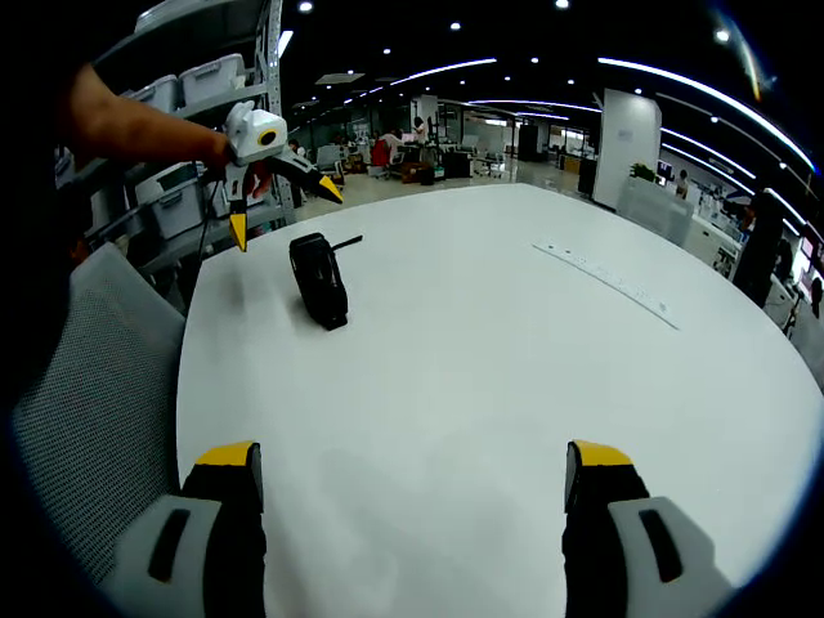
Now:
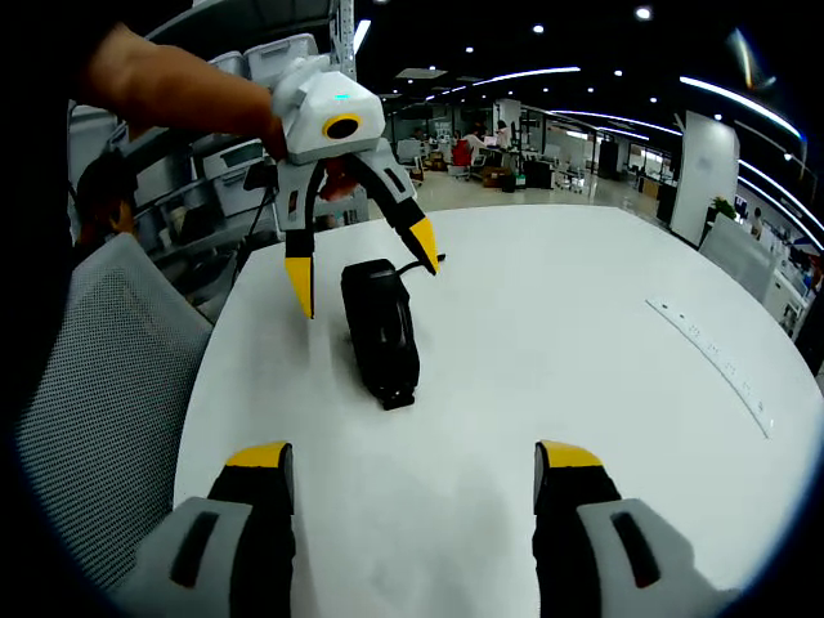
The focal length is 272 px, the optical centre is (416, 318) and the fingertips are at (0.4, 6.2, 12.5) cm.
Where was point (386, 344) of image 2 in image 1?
[323, 281]
